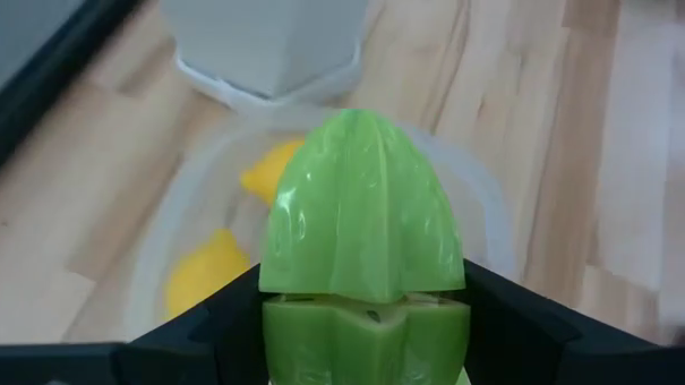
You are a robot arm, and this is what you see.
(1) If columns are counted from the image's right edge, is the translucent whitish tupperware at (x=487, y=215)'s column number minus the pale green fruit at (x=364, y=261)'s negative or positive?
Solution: negative
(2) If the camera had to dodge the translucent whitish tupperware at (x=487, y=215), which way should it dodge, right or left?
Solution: left
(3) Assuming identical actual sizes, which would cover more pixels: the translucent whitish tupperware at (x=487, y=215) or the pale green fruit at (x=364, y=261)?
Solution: the pale green fruit
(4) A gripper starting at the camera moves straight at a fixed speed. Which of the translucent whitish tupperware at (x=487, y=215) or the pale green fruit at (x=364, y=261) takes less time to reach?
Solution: the pale green fruit
